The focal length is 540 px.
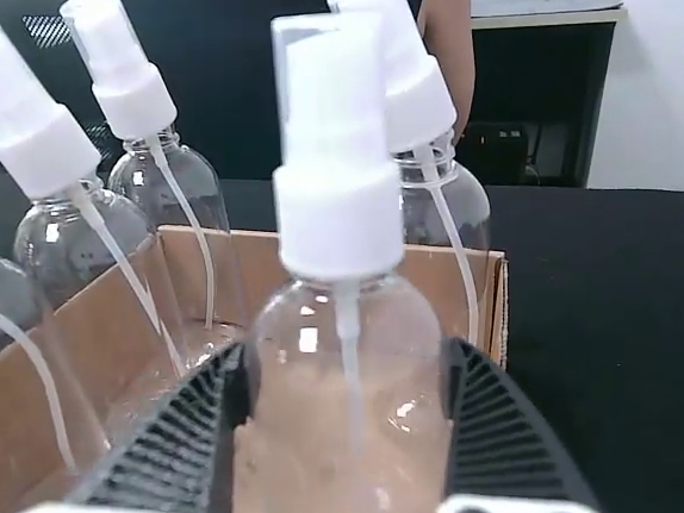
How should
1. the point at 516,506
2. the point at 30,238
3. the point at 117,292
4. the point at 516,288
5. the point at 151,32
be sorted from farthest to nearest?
the point at 151,32, the point at 516,288, the point at 117,292, the point at 30,238, the point at 516,506

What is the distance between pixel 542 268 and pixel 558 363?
0.227 ft

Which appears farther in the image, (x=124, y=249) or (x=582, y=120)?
(x=582, y=120)

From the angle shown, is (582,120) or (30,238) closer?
(30,238)

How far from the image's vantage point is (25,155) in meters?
0.136

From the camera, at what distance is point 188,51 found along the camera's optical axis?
0.565 metres

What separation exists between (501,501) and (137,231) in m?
0.125

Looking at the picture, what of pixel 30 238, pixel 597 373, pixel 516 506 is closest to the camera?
pixel 516 506

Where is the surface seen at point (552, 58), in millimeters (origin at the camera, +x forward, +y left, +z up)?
(1654, -632, 595)

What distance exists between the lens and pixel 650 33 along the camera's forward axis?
151.9 cm

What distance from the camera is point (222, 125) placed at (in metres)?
0.615

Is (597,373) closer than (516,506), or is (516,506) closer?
(516,506)

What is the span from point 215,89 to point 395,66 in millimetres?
500

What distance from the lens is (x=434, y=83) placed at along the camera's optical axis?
0.137 metres

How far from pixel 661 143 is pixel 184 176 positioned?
1816mm

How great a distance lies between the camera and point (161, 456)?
91 millimetres

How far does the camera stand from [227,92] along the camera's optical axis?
591 mm

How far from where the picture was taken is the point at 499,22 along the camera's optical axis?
1597mm

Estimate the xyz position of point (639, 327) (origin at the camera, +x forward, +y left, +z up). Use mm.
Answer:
(234, -126, -30)

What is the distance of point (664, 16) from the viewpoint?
1.480 meters

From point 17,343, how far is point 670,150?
1.893m

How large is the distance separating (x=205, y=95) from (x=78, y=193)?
486 mm

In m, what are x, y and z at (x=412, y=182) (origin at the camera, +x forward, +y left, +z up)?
(0.150, -0.020, 0.020)
